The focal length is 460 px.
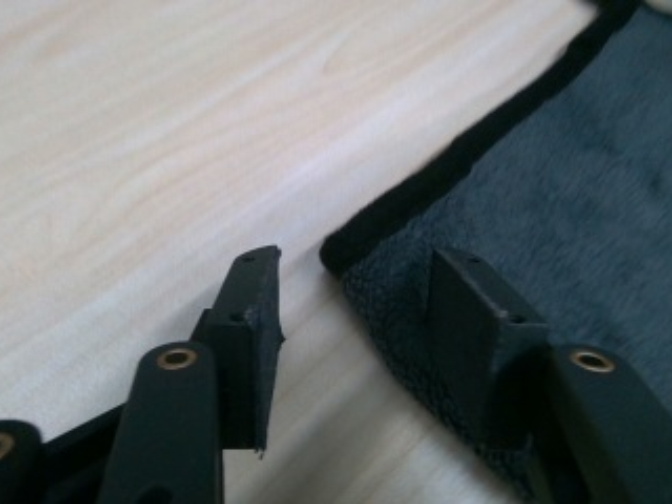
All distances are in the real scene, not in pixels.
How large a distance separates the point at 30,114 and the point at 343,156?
0.334 feet

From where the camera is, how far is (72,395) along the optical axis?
10.4 centimetres

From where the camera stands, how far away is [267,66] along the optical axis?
16.2 centimetres

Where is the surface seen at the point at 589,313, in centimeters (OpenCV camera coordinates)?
(5.7, 1.4, 10.6)

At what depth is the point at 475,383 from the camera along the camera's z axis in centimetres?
7.8

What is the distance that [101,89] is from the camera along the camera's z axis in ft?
0.490

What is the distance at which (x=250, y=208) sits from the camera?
0.134 m

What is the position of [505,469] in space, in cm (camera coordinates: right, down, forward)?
(3.4, 4.4, 9.4)

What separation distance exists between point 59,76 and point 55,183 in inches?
1.79

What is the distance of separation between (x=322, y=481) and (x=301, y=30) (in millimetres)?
154

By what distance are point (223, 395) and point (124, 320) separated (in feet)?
0.185

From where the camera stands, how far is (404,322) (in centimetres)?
10.0

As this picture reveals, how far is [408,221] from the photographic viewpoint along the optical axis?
11.7 cm

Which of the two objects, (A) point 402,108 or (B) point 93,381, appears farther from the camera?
(A) point 402,108

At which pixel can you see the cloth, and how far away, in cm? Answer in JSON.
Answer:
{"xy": [605, 190], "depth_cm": 13.3}

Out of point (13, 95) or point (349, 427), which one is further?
point (13, 95)

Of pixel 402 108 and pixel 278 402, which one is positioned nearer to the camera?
pixel 278 402

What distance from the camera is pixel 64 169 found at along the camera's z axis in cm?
13.3
